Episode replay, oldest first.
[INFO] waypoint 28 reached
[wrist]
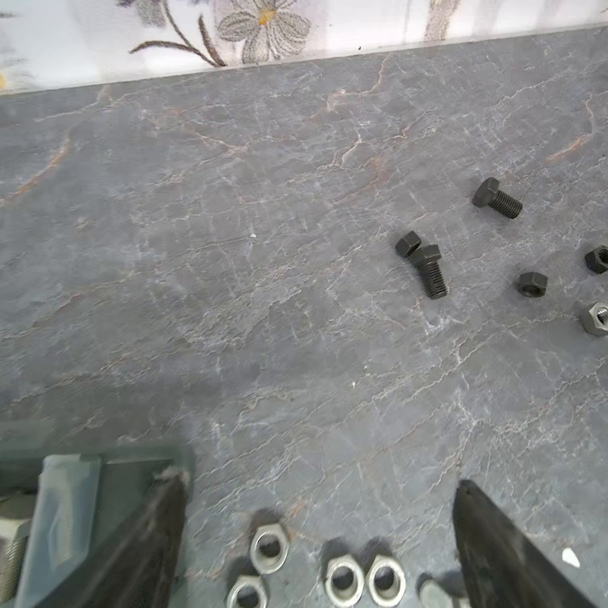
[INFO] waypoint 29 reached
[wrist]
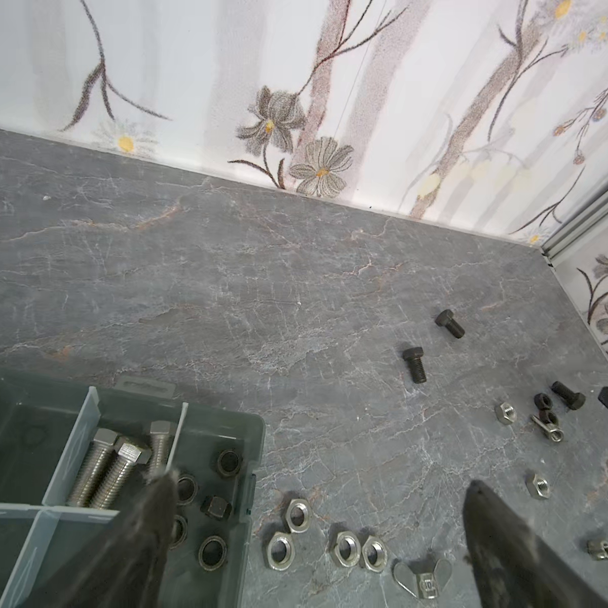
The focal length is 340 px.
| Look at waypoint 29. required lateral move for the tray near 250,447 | Left |
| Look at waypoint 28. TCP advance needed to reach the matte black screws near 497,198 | 0.256 metres |
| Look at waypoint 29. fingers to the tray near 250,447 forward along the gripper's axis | 0.147 metres |
